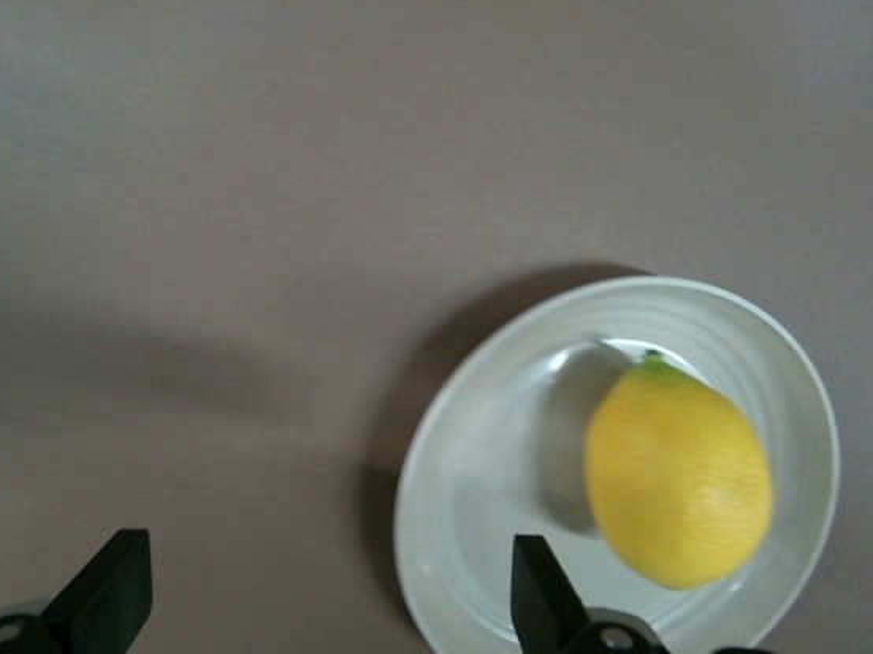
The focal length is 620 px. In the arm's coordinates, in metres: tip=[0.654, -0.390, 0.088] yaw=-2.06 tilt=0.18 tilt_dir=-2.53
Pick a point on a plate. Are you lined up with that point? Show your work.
Plate: at (490, 474)
Spot straight below the gripper: (311, 446)
Gap right in the picture ≈ 0.074 m
Gap up in the picture ≈ -0.014 m
Picture right, in the arm's axes = (cos(yaw), sin(yaw)) = (cos(-2.06), sin(-2.06)) = (-0.470, -0.883)
Picture up, in the arm's axes = (-sin(yaw), cos(yaw)) = (0.883, -0.470)
Move = gap right · picture right + gap up · picture up = 0.074 · (-0.470, -0.883) + (-0.014) · (0.883, -0.470) = (-0.047, -0.059) m
Target = tip + move = (0.654, -0.390) + (-0.047, -0.059) = (0.607, -0.449) m
Distance to move = √((-0.047)² + (-0.059)²) = 0.075 m
Lined up (within 0.02 m)? 0.075 ≥ 0.02, so no
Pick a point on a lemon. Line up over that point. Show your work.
Lemon: at (677, 474)
Spot straight below the gripper: (311, 446)
Gap right in the picture ≈ 0.118 m
Gap up in the picture ≈ 0.006 m, after correcting for the viewing angle (in raw pixels, the point is below the landing spot)
Picture right, in the arm's axes = (cos(yaw), sin(yaw)) = (cos(-2.06), sin(-2.06)) = (-0.470, -0.883)
Picture up, in the arm's axes = (-sin(yaw), cos(yaw)) = (0.883, -0.470)
Move = gap right · picture right + gap up · picture up = 0.118 · (-0.470, -0.883) + 0.006 · (0.883, -0.470) = (-0.050, -0.107) m
Target = tip + move = (0.654, -0.390) + (-0.050, -0.107) = (0.604, -0.497) m
Distance to move = √((-0.050)² + (-0.107)²) = 0.118 m
Already lined up (within 0.02 m)? 0.118 ≥ 0.02, so no
